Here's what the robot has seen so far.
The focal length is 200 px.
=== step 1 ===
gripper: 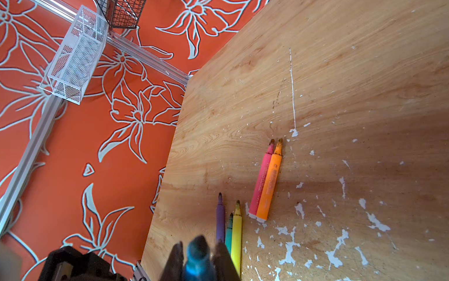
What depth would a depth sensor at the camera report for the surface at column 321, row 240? About 239 mm.
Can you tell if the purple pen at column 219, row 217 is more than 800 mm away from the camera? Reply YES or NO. NO
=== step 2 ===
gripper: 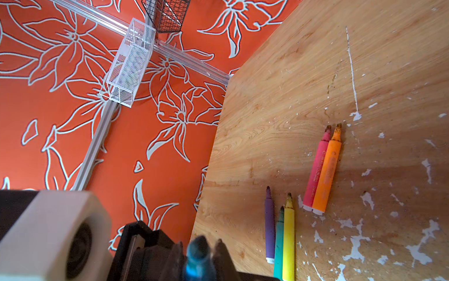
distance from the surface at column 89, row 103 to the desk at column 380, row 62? Around 806 mm, point to point.
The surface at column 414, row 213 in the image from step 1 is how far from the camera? That's 191 mm.
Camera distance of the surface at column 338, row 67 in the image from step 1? Around 298 mm.
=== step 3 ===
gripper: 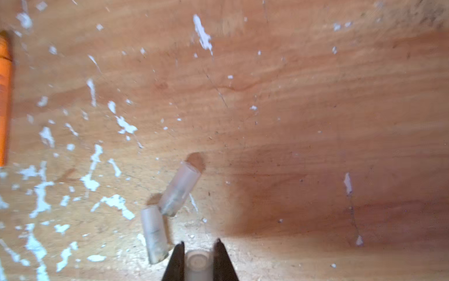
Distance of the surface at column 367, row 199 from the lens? About 135 mm.
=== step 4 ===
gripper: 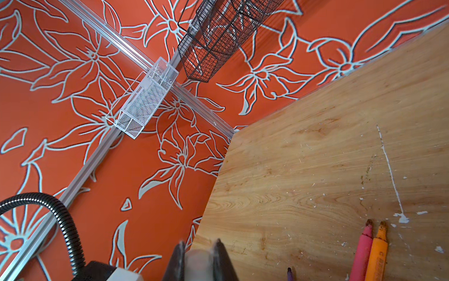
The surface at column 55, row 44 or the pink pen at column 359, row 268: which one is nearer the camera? the pink pen at column 359, row 268
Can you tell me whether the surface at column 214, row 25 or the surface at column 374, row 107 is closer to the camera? The surface at column 374, row 107 is closer to the camera.
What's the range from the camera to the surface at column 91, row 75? It's roughly 663 mm from the lens.
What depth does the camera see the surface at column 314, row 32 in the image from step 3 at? 141 mm or so.
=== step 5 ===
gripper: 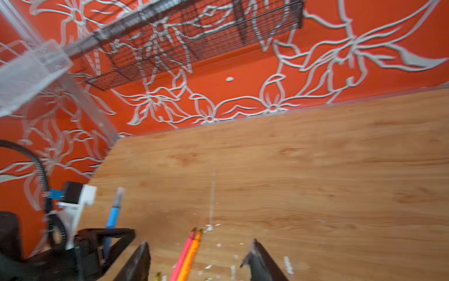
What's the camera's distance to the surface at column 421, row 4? 475 mm.
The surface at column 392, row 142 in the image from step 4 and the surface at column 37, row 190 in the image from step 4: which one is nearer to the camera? The surface at column 392, row 142 in the image from step 4, by the look of it.
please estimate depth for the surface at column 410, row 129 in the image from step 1 Somewhere near 214 mm.
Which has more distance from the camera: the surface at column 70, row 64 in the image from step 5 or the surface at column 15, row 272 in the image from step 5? The more distant is the surface at column 70, row 64 in the image from step 5.
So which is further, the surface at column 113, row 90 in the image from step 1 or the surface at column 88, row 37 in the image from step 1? The more distant is the surface at column 113, row 90 in the image from step 1.
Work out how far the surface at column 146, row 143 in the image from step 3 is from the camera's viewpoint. It's about 149 mm away.
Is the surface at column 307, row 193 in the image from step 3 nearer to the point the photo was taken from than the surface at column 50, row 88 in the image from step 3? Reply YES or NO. YES
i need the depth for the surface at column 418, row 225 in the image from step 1 I'd estimate 187 mm.
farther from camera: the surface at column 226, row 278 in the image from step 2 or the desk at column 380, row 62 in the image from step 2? It's the desk at column 380, row 62 in the image from step 2.
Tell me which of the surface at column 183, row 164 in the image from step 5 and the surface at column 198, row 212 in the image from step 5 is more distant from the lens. The surface at column 183, row 164 in the image from step 5 is deeper.
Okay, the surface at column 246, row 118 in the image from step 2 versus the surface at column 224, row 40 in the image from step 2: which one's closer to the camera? I'd say the surface at column 246, row 118 in the image from step 2.
